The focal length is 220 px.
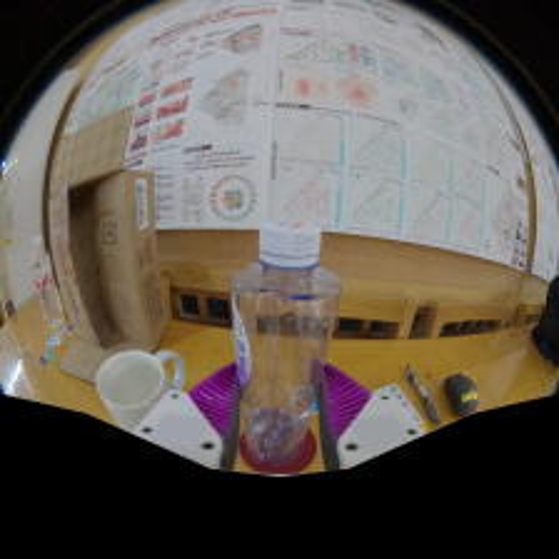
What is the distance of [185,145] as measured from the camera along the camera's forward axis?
33.4 centimetres

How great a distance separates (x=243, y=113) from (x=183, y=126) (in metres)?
0.125

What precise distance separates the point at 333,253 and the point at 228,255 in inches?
8.20

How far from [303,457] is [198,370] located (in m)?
0.205

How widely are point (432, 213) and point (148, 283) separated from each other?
538mm

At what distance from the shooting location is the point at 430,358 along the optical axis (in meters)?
0.329

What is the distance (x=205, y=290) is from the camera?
0.467 m

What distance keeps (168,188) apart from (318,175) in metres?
0.286

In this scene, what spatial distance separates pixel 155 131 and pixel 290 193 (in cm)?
33.1

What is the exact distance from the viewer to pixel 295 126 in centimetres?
31.2

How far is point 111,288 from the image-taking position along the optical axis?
0.951 feet

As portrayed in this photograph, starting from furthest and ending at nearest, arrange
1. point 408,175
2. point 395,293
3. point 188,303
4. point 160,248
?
1. point 188,303
2. point 160,248
3. point 395,293
4. point 408,175

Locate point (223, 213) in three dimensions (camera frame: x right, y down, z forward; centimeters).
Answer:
(-10.1, -11.7, 37.1)

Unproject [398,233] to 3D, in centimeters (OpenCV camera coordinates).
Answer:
(22.1, -8.5, 36.0)

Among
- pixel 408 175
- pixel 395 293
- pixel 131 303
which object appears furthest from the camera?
pixel 395 293

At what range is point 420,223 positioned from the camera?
0.347 meters

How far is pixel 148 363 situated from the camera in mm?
186

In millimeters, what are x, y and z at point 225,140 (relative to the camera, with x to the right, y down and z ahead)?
(-97, -247, 327)

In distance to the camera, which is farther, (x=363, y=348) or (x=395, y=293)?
(x=395, y=293)

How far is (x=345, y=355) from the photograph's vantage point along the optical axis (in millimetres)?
355

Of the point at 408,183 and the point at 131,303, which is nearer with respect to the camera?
the point at 131,303

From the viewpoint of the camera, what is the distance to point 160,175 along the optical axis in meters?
0.357

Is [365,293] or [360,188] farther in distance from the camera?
[365,293]
